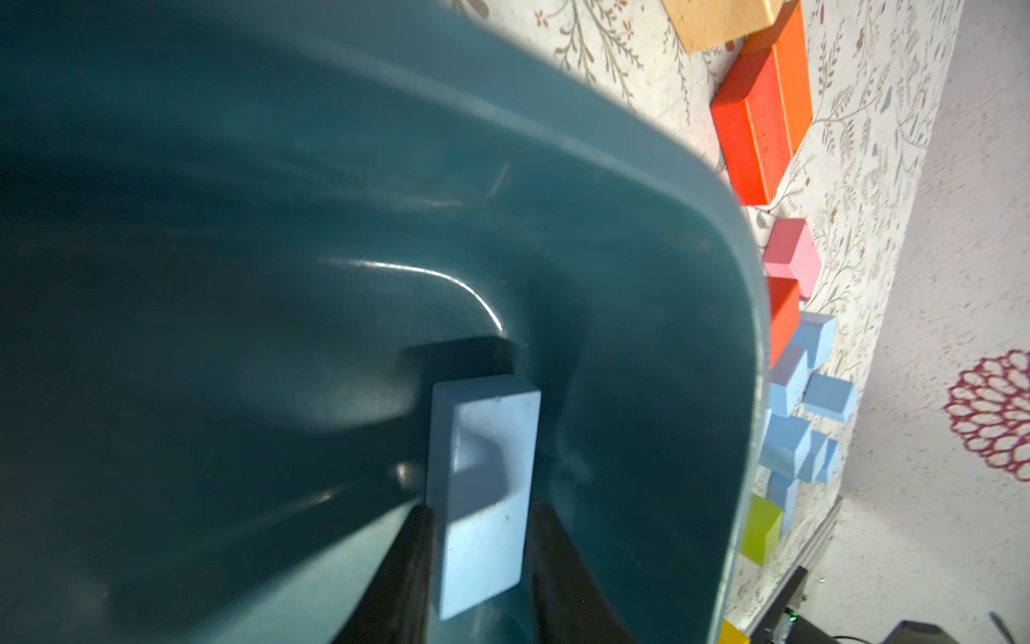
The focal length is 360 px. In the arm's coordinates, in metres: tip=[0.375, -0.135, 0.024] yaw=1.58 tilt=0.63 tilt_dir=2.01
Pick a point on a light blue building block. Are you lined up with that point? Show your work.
Light blue building block: pixel (831, 394)
Spot straight below the gripper: (490, 522)
Gap right in the picture ≈ 0.374 m
Gap up in the picture ≈ -0.063 m, ignoring height (the point only appears above the landing spot because of the viewpoint)
Picture right, in the arm's axes = (cos(yaw), sin(yaw)) = (cos(1.58), sin(1.58)) = (-0.009, 1.000)
Picture up, in the arm's axes = (-sin(yaw), cos(yaw)) = (-1.000, -0.009)
Move = gap right * picture right + gap up * picture up = 0.374 * (-0.009, 1.000) + (-0.063) * (-1.000, -0.009) = (0.060, 0.375) m
New position = tip + move = (0.375, -0.135) + (0.060, 0.375) = (0.435, 0.240) m
Length of the move = sqrt(0.060^2 + 0.375^2) = 0.380 m
Lined up (within 0.02 m)? 0.380 >= 0.02, so no
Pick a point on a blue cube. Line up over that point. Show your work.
Blue cube: pixel (788, 377)
Spot straight below the gripper: (490, 522)
Gap right in the picture ≈ 0.218 m
Gap up in the picture ≈ -0.010 m, ignoring height (the point only appears above the landing spot because of the viewpoint)
Picture right, in the arm's axes = (cos(yaw), sin(yaw)) = (cos(1.58), sin(1.58)) = (-0.009, 1.000)
Picture up, in the arm's axes = (-sin(yaw), cos(yaw)) = (-1.000, -0.009)
Move = gap right * picture right + gap up * picture up = 0.218 * (-0.009, 1.000) + (-0.010) * (-1.000, -0.009) = (0.008, 0.218) m
New position = tip + move = (0.375, -0.135) + (0.008, 0.218) = (0.383, 0.083) m
Length of the move = sqrt(0.008^2 + 0.218^2) = 0.218 m
Lined up to begin with (within 0.02 m)? 0.218 >= 0.02, so no
